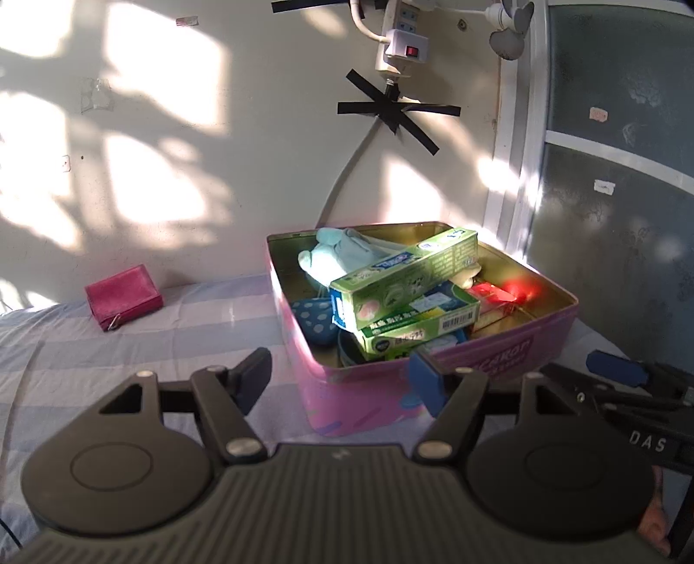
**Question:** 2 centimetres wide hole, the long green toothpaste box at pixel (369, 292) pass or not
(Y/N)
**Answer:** N

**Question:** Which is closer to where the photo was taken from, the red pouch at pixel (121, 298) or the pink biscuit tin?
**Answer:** the pink biscuit tin

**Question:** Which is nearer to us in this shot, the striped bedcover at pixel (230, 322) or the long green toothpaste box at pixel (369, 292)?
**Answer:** the long green toothpaste box

